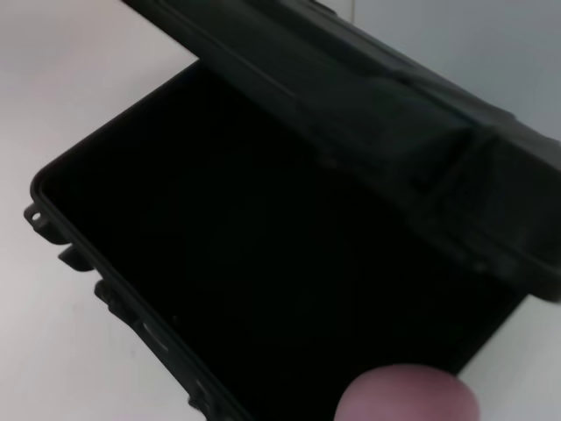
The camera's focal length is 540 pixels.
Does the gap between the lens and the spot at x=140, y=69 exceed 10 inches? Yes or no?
Yes.

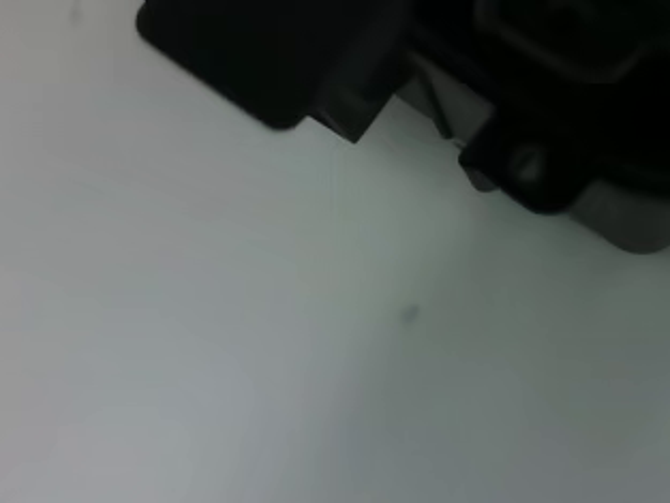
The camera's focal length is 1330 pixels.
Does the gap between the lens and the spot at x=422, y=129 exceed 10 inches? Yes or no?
Yes.

